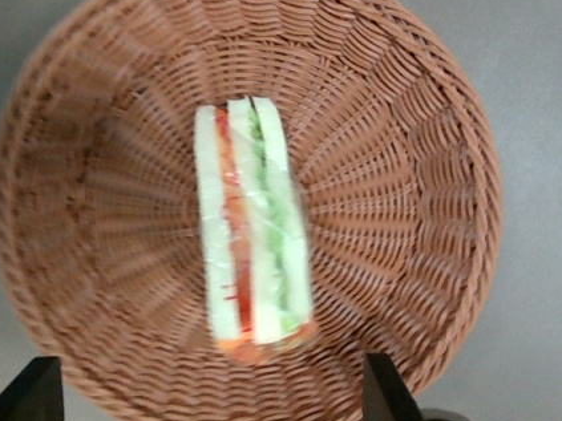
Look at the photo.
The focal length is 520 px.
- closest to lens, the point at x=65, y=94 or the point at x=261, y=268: point at x=261, y=268
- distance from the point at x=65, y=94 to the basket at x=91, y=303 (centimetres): 13.4
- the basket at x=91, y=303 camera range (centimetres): 33.6
